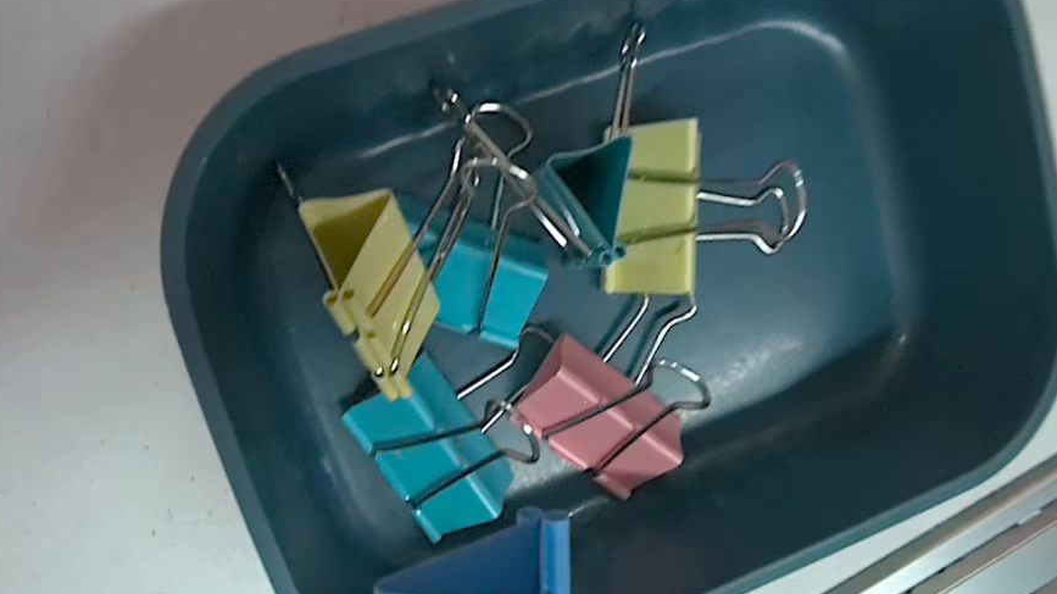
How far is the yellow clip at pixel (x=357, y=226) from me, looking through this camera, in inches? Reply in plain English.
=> The distance between the lens and the yellow clip at pixel (x=357, y=226) is 8.3 inches.
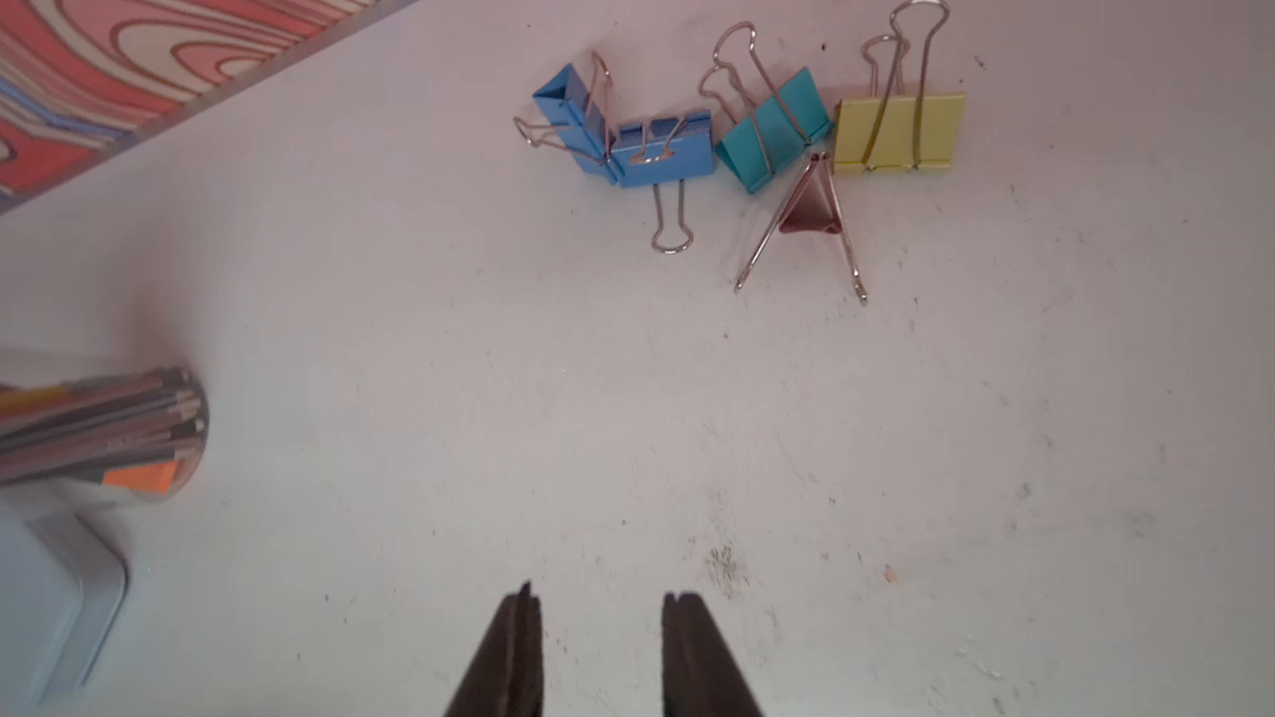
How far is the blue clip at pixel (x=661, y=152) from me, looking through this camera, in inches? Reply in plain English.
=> The distance between the lens and the blue clip at pixel (x=661, y=152) is 10.9 inches.
